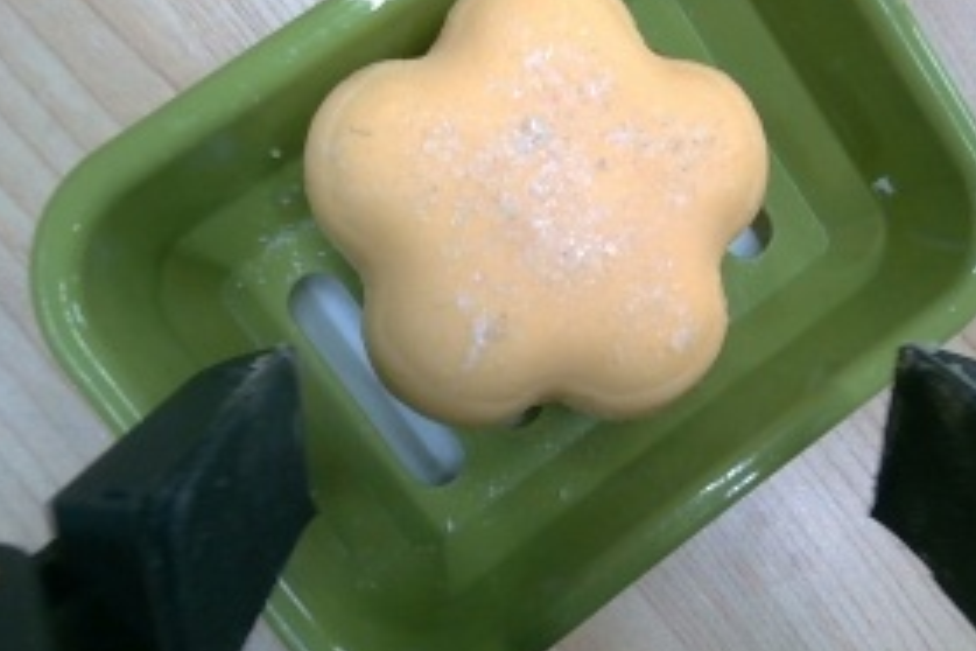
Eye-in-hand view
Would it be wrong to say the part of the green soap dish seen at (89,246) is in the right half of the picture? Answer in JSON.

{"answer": "yes"}

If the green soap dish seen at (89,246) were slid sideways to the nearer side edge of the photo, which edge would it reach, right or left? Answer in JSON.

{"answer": "left"}

